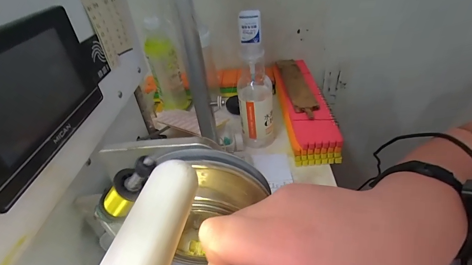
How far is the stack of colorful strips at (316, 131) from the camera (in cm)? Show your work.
Edge pixels: (295, 61), (322, 164)
True size ≈ 22.3 cm
Size in the image = √((322 − 295)² + (164 − 61)²) = 106 px
Focal length ≈ 270 px
Distance = focal length × true size / size in the image = 270 × 22.3 / 106 = 56.8 cm
